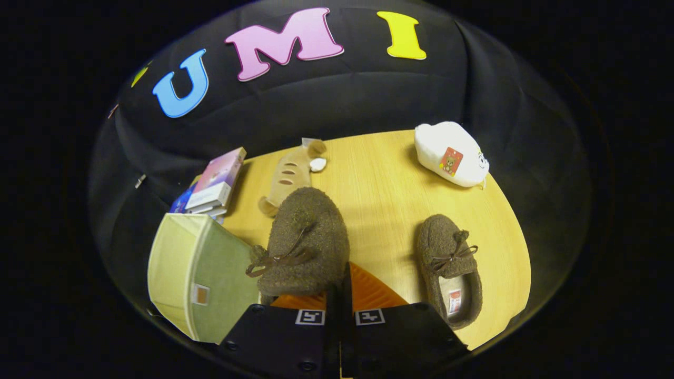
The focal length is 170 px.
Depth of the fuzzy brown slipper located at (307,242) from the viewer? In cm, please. 12.7cm.
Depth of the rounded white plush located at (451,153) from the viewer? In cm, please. 26.5cm.
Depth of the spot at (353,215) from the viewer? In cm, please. 34.7cm.
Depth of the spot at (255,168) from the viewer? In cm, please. 56.2cm.
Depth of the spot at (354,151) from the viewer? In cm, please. 50.6cm.
